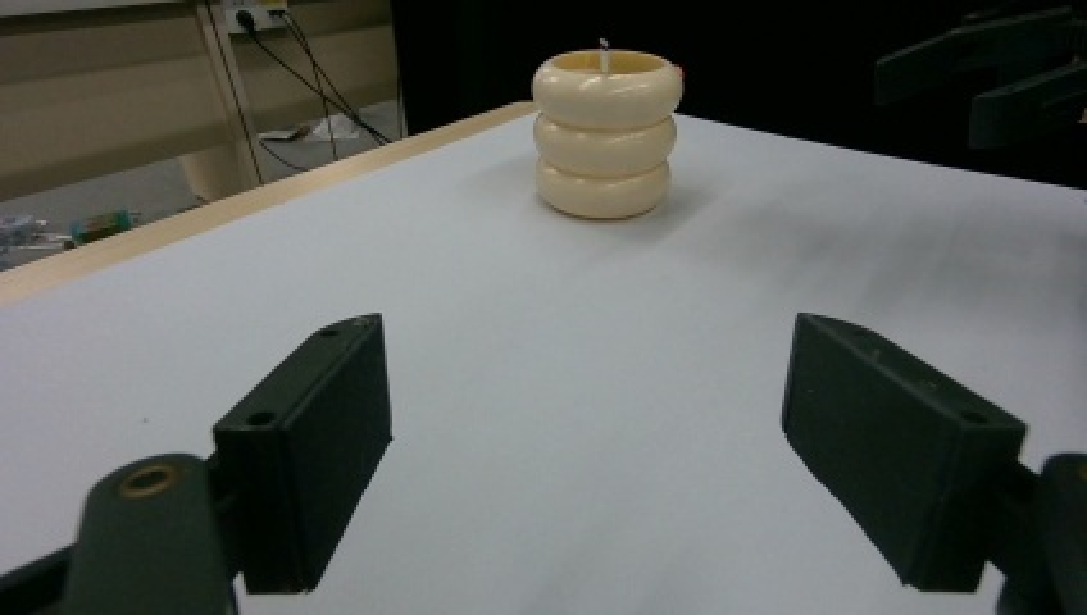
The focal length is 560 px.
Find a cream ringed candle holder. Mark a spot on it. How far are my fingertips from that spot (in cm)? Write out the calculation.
Where the fingertips would meet: pixel (590, 344), depth ≈ 11.4 cm
Cream ringed candle holder: pixel (606, 93), depth ≈ 34.8 cm
Ahead = object depth - fingertip depth = 34.8 - 11.4 = 23.4 cm
Right of the fingertips ≈ 3.0 cm
Down from the fingertips ≈ -14.2 cm
Distance = sqrt(ahead^2 + right^2 + down^2) = sqrt(23.4^2 + 3.0^2 + (-14.2)^2) = 27.5 cm
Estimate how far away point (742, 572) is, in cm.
19.0
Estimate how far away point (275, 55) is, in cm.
155.9
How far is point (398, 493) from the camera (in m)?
0.21
